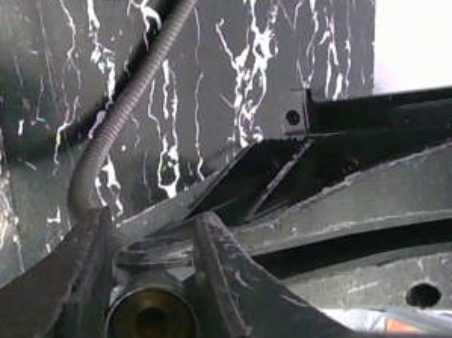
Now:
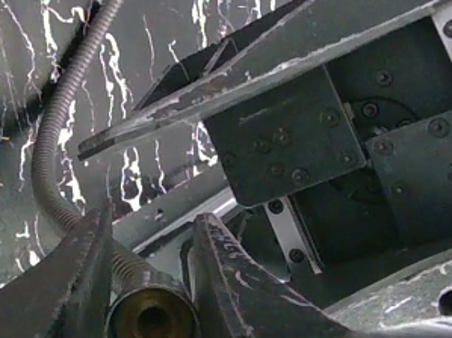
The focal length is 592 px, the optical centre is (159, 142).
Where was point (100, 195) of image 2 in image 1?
[135, 181]
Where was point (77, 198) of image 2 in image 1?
[112, 183]
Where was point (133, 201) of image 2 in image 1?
[170, 187]
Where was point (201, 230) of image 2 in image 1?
on the gripper
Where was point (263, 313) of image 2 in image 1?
on the gripper
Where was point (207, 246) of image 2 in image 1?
on the gripper
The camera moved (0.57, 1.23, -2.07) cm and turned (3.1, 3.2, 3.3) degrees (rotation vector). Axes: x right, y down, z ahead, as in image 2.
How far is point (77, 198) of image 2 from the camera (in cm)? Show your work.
In image 1: (112, 183)
Lens distortion: small
With the camera's turn undone = (112, 183) rotated by (-3.1, -3.2, -3.3) degrees = (82, 219)
Parallax in y = 219 - 198 = 21 px
Pixels from centre = 219 - 142 = 77 px
Depth = (focal length · move down - pixels from centre · move ahead) / parallax = (592 · 1.23 - 77 · (-2.07)) / 21 = (728.16 - (-159.39)) / 21 = 887.55 / 21 = 42.3 cm
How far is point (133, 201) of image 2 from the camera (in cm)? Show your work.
In image 1: (170, 187)
Lens distortion: small
With the camera's turn undone = (170, 187) rotated by (-3.1, -3.2, -3.3) degrees = (140, 220)
Parallax in y = 220 - 201 = 19 px
Pixels from centre = 220 - 142 = 78 px
Depth = (focal length · move down - pixels from centre · move ahead) / parallax = (592 · 1.23 - 78 · (-2.07)) / 19 = (728.16 - (-161.46)) / 19 = 889.62 / 19 = 46.8 cm
